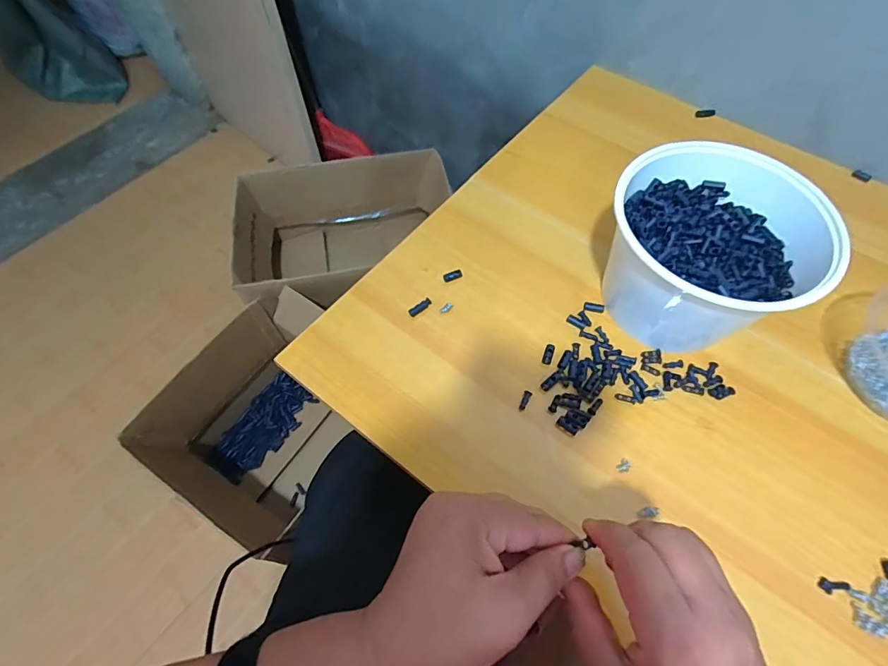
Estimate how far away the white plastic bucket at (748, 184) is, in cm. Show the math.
Edges: (608, 251), (850, 251)
True size ≈ 21.3 cm
Size in the image = 850 − 608 = 242 px
Focal length ≈ 450 px
Distance = focal length × true size ÷ size in the image = 450 × 21.3 ÷ 242 = 39.6 cm
